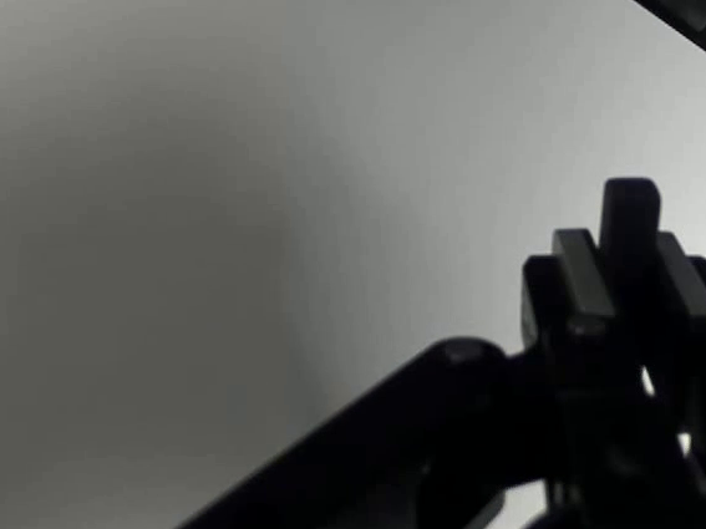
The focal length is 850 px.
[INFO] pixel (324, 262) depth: 0.32 metres
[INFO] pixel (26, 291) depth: 0.33 metres
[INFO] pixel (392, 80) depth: 0.33 metres
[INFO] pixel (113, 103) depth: 0.33 metres
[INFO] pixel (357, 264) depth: 0.32 metres
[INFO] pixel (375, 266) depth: 0.32 metres
